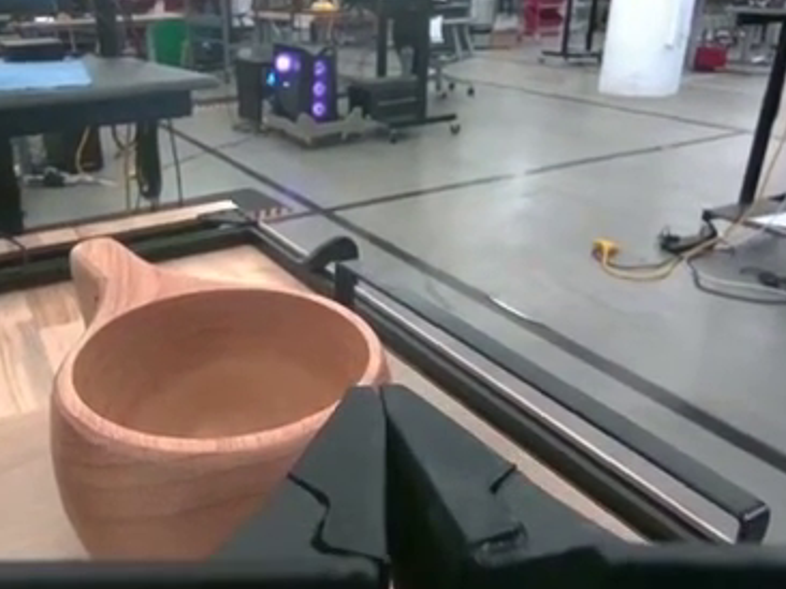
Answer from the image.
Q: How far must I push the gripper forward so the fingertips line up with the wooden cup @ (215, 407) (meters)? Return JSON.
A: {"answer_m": 0.101}
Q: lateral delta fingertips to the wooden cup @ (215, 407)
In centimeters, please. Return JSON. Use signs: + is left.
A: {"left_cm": 3.9}
